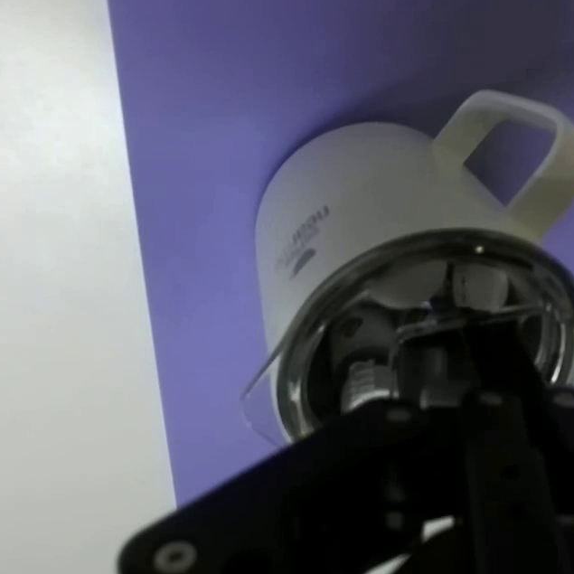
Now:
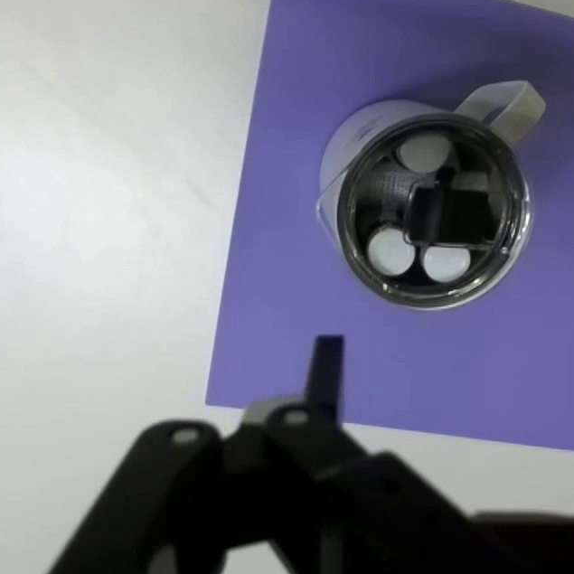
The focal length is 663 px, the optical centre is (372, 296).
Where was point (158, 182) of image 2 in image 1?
[27, 310]
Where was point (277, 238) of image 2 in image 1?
[219, 340]
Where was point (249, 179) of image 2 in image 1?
[157, 278]
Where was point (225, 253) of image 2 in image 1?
[153, 374]
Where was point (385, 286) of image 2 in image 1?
hidden
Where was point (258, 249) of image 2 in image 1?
[196, 359]
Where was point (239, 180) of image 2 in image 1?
[142, 281]
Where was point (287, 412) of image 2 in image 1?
on the gripper
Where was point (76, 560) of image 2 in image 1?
on the gripper
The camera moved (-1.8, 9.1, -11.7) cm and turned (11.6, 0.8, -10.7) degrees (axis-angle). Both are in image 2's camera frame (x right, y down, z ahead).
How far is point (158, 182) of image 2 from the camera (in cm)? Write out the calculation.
Same point in image 1: (27, 310)
Lens distortion: small
With the camera's turn undone = (27, 310) rotated by (-11.6, -0.8, 10.7) degrees = (1, 379)
Disparity in y = 379 - 182 = 197 px
Pixels from centre = 379 - 296 = 83 px
Depth = (focal length × move down - pixels from centre × move ahead) / disparity = (663 × 9.1 - 83 × (-11.7)) / 197 = (6033.3 - (-971.1)) / 197 = 7004.4 / 197 = 35.6 cm
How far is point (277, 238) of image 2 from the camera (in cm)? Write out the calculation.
Same point in image 1: (219, 340)
Lens distortion: small
With the camera's turn undone = (219, 340) rotated by (-11.6, -0.8, 10.7) degrees = (186, 447)
Disparity in y = 447 - 238 = 209 px
Pixels from centre = 447 - 296 = 151 px
Depth = (focal length × move down - pixels from centre × move ahead) / disparity = (663 × 9.1 - 151 × (-11.7)) / 209 = (6033.3 - (-1766.7)) / 209 = 7800 / 209 = 37.3 cm
